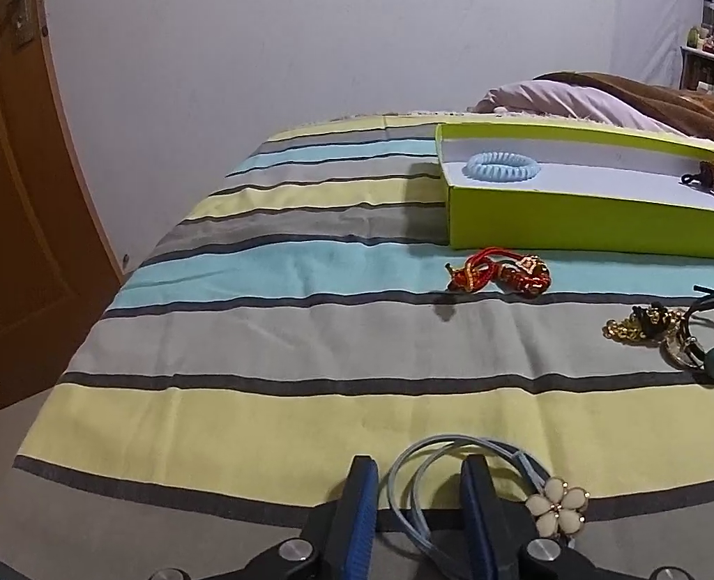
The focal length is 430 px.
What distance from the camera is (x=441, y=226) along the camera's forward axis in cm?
24.4

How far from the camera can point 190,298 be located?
8.67 inches

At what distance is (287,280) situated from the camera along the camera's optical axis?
0.22 m

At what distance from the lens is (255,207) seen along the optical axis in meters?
0.30

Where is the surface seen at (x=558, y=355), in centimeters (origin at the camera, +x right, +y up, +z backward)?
(7.8, -2.4, -15.3)

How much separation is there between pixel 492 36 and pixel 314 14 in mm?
640

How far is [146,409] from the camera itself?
15.8cm

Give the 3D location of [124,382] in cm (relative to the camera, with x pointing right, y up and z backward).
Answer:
(-10.8, -3.7, -17.3)

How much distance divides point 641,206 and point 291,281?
18.6 cm

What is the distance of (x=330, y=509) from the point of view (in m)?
0.09

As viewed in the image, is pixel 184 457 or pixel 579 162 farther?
pixel 579 162

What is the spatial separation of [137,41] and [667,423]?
1.33m

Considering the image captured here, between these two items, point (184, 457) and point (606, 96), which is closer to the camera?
point (184, 457)

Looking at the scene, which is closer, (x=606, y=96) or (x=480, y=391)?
(x=480, y=391)

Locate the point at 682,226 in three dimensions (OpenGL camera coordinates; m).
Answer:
(0.176, 0.043, -0.186)

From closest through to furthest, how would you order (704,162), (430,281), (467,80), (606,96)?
(430,281) < (704,162) < (606,96) < (467,80)

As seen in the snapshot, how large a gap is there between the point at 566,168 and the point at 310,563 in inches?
13.27

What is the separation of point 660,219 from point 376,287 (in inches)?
6.21

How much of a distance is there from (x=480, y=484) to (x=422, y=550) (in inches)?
1.06

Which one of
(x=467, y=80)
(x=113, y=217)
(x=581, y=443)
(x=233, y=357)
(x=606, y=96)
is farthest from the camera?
(x=467, y=80)

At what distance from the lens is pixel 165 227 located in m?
1.25

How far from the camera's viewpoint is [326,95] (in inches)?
48.73

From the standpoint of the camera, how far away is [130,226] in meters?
1.21
